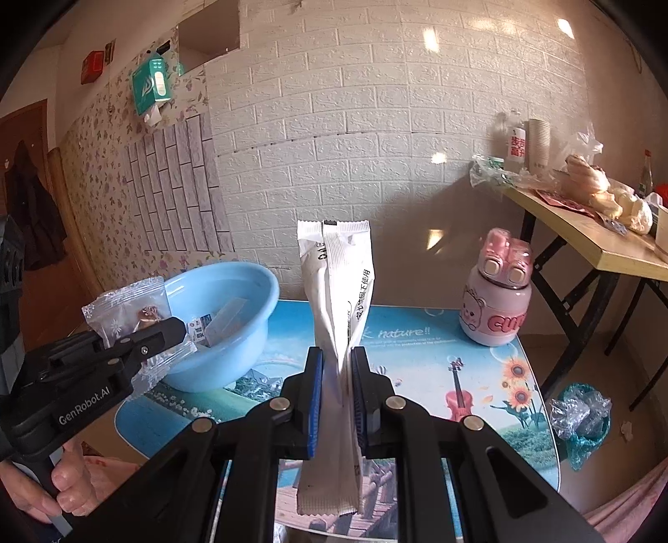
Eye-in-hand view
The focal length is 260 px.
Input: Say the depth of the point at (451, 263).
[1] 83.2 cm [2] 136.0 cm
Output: 1
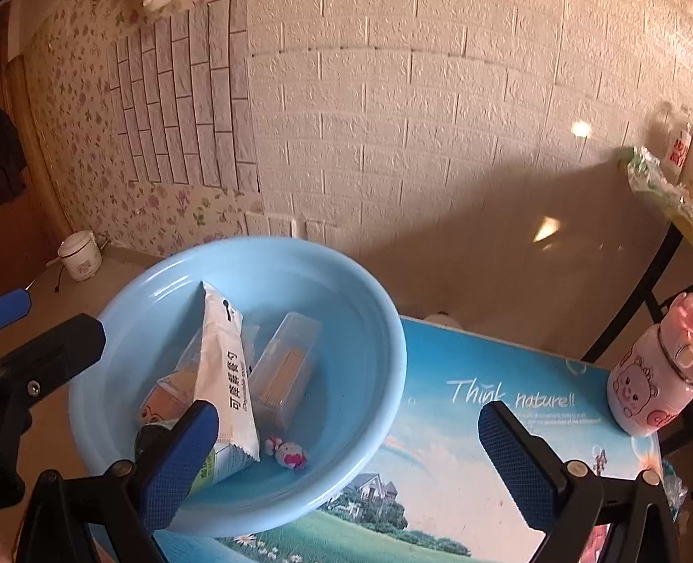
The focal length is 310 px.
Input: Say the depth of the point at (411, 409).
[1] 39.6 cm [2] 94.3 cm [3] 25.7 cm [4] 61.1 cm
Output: 3
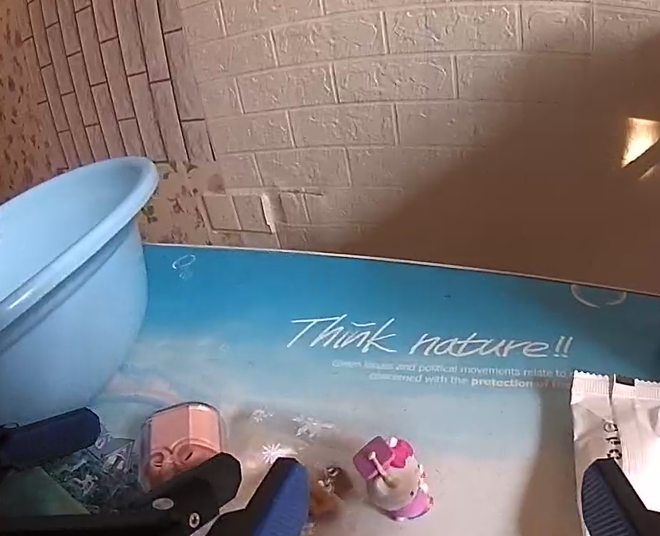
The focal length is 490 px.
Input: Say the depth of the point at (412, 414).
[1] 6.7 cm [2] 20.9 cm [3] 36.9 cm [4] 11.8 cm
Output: 2
